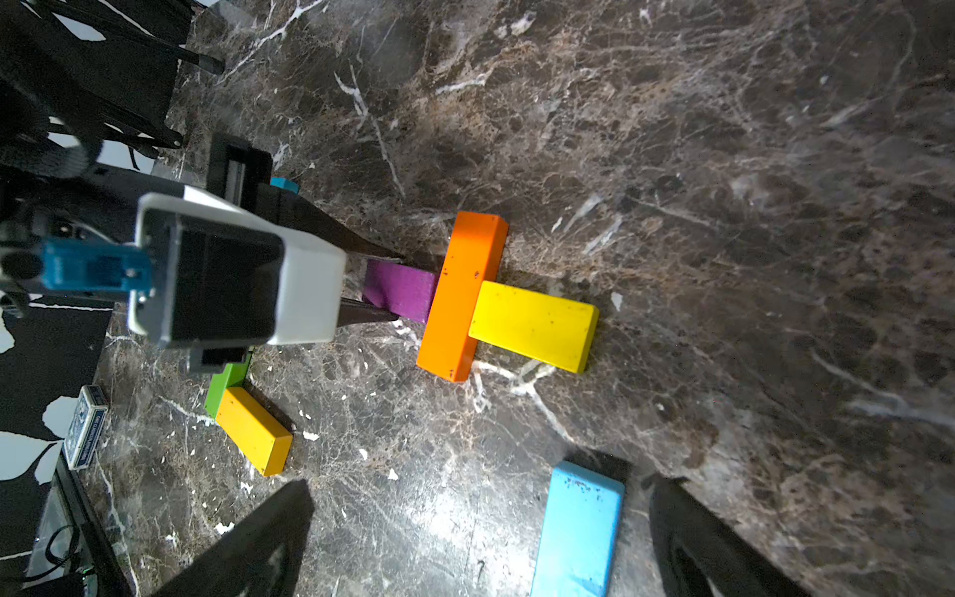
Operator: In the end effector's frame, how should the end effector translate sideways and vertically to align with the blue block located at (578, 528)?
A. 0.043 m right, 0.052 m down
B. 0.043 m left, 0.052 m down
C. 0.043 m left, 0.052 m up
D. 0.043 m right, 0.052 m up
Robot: A
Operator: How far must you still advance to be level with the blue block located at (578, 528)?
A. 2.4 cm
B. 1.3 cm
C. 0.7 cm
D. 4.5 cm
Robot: A
